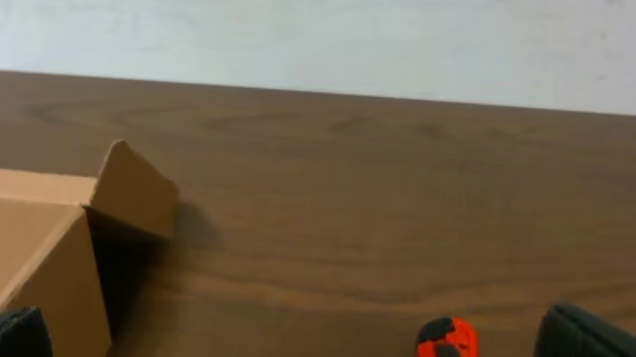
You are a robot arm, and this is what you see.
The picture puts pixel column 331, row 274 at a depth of 14 in.
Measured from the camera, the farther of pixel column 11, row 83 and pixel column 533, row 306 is pixel column 11, row 83.
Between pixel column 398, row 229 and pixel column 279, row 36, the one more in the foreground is pixel column 398, row 229.
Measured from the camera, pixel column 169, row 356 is 11 in away.
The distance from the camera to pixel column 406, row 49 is 23 in.
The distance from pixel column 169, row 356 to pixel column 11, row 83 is 18 in.
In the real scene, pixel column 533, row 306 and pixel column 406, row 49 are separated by 13 in, point to point.
